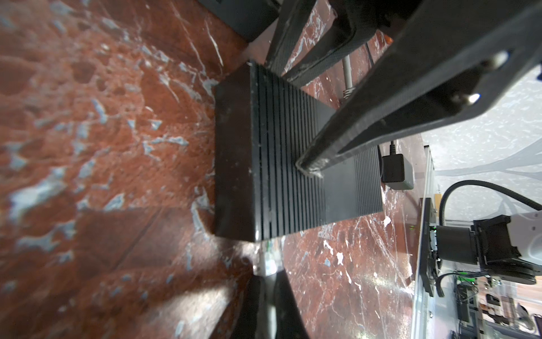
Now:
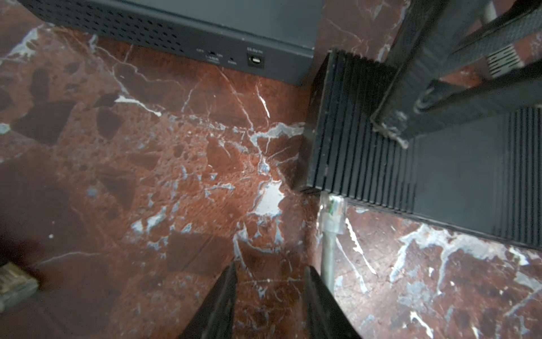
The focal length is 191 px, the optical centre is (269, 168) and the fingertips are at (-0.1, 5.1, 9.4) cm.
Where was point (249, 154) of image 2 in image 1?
[203, 104]
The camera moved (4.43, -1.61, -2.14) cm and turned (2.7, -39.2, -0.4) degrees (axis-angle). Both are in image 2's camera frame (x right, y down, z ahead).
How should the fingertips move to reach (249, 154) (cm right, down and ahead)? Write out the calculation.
Same point in image 1: (203, 104)
Lens distortion: small
Corrected for the turn = (203, 104) rotated by (-2.7, 39.2, 0.4) degrees = (339, 114)
Disparity in x = 339 - 249 = 90 px
Pixels from centre = 339 - 269 = 70 px
Depth = (focal length * move right - pixels from centre * move ahead) / disparity = (191 * 4.43 - 70 * (-2.14)) / 90 = (846.13 - (-149.8)) / 90 = 995.93 / 90 = 11.1 cm
Right of the camera = (x - centre x) * depth / focal length = (249 - 269) * 11.1 / 191 = -1.2 cm
Down from the camera = (y - centre y) * depth / focal length = (154 - 168) * 11.1 / 191 = -0.8 cm
Offset = (right, down, depth) - fingertips = (-1.2, -0.8, 11.1) - (-0.1, 5.1, 9.4) = (-1.1, -5.9, 1.7) cm
Would closing now pinch that exact spot? no
